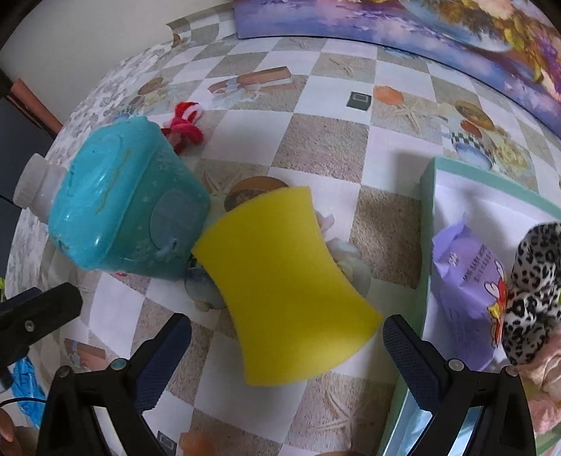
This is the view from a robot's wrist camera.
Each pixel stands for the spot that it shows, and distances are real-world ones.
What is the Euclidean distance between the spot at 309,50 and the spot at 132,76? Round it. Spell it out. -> thirty-five centimetres
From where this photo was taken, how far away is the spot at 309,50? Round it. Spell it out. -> twenty-two centimetres
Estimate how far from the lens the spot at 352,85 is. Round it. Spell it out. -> nineteen centimetres
